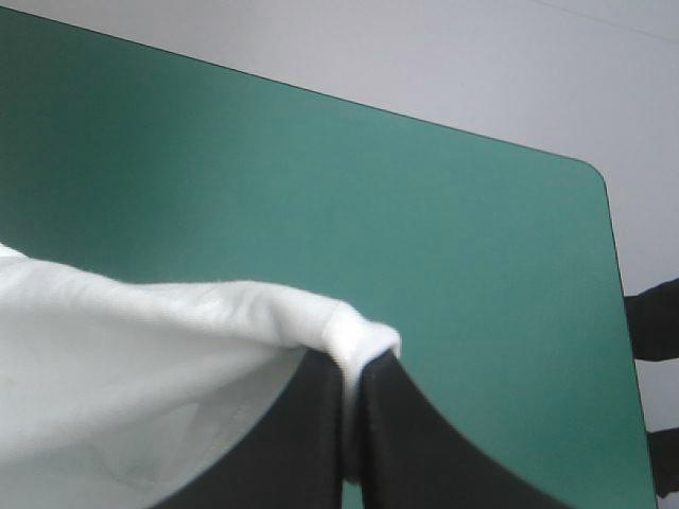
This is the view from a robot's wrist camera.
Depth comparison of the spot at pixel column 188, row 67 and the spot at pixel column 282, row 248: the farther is the spot at pixel column 188, row 67.
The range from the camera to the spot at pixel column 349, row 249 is 52.7 centimeters.
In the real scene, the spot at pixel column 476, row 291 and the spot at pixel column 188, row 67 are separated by 39.8 centimeters, point to point.
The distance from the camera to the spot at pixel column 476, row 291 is 54.0 centimeters.
